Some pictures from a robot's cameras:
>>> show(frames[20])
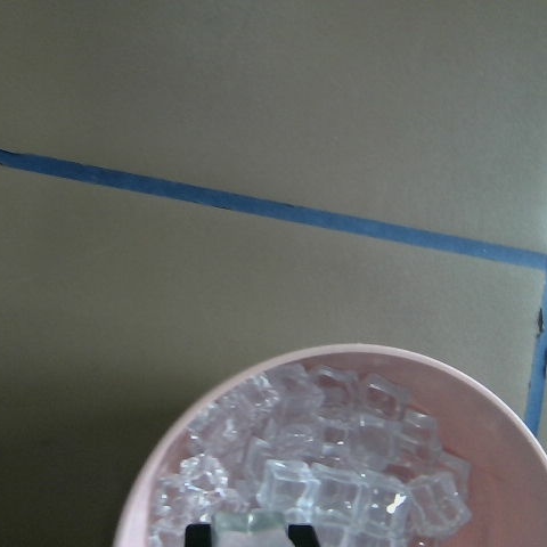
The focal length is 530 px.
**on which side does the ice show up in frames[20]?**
right

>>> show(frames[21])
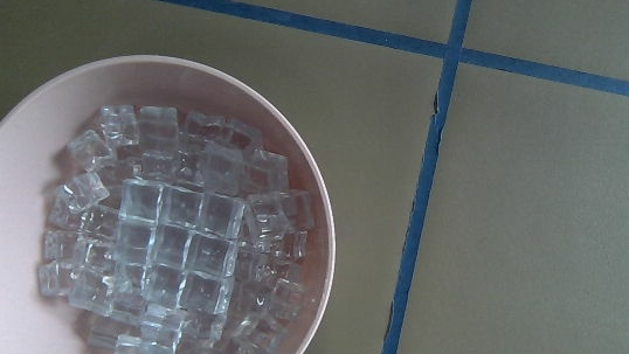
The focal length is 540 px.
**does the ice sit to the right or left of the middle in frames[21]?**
left

